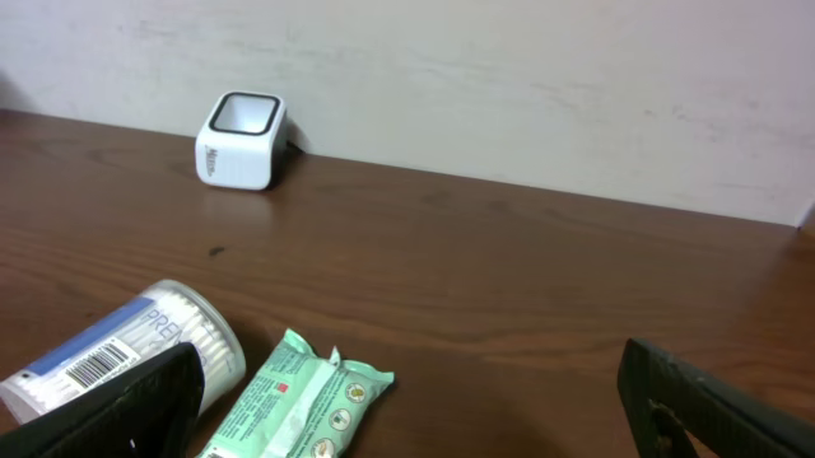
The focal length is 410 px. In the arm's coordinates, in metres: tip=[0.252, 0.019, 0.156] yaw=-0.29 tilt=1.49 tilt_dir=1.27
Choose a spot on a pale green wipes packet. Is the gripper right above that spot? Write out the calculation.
Pale green wipes packet: pixel (293, 419)
Going straight down, the gripper lands: below the image
Gap right in the image ~ -0.048 m
Gap up in the image ~ 0.080 m
Image right, in the arm's axes = (cos(yaw), sin(yaw)) = (cos(-0.29), sin(-0.29)) = (0.958, -0.286)
Image up, in the arm's axes = (-sin(yaw), cos(yaw)) = (0.286, 0.958)
Move = gap right * image right + gap up * image up = -0.048 * (0.958, -0.286) + 0.080 * (0.286, 0.958) = (-0.023, 0.090) m
New position = tip + move = (0.252, 0.019) + (-0.023, 0.090) = (0.229, 0.109) m
Length of the move = sqrt((-0.023)**2 + 0.090**2) = 0.093 m
Lined up (within 0.02 m)? 0.093 >= 0.02, so no
